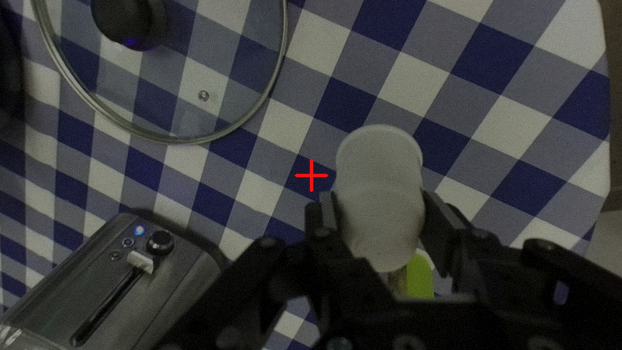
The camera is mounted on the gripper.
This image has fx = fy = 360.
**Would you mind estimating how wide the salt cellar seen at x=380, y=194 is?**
Close to 3.7 cm.

